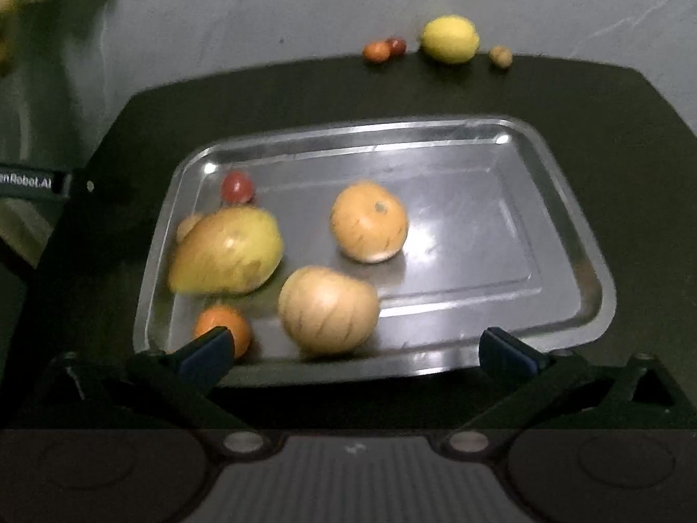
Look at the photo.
Input: To separate the lemon from the tan fruit at (328,310) by inserting the gripper between them, on which side of the lemon does it enter in the image, left or right?
Output: Left
Input: Suppose you stand behind the camera facing the same way. Which shoulder, right or left, is the yellow-green mango farther from?
Output: Right
Input: Moving the lemon and the yellow-green mango only sideways so that one eclipses the other as seen from the camera, which gets eclipsed, the lemon or the yellow-green mango?
Output: The lemon
Input: Looking from the camera, where would a wedge on the yellow-green mango stop it from drifting sideways into the lemon, left or right?
Output: Right
Input: Relative to the orange round fruit at (368,222), does the lemon belong to the background or the foreground of the shot?
Output: The background
